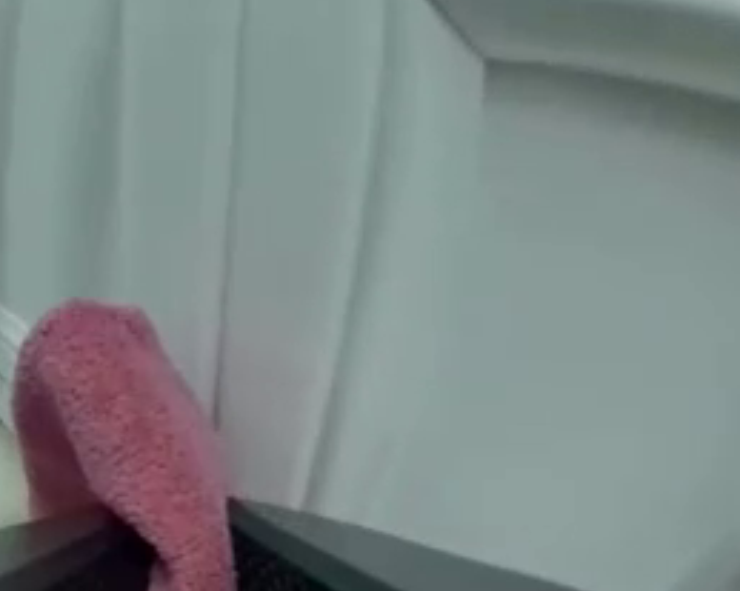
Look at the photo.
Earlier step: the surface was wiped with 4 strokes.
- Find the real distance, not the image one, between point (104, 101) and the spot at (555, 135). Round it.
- 12 cm
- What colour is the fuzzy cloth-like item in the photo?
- The fuzzy item is pink.
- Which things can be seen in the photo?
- A fuzzy cloth, dark gripper parts and a pale panelled surface are in view.
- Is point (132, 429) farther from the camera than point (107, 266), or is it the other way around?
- point (107, 266)
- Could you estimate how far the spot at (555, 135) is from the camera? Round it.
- 7 cm
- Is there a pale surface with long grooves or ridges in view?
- Yes, there is.
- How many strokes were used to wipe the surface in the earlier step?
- The surface was wiped with 4 strokes.
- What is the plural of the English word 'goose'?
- Geese.
